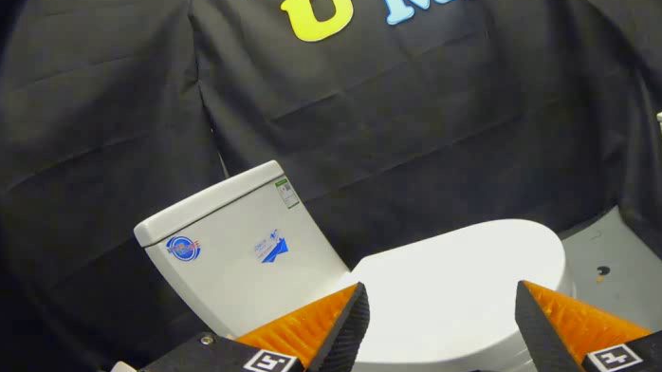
The estimated depth of the surface at <309, 324> from the camera is 11.9 centimeters.
From the viewpoint of this photo, the surface at <376, 22> is 106.5 centimeters away.
Measured from the camera, the surface at <237, 225> is 52.4 centimeters away.
The surface at <345, 195> sits 122.1 centimeters from the camera.
In this image, the depth of the surface at <270, 132> is roughly 128.9 centimeters.
From where the picture was taken, the surface at <431, 201> is about 110.0 centimeters away.
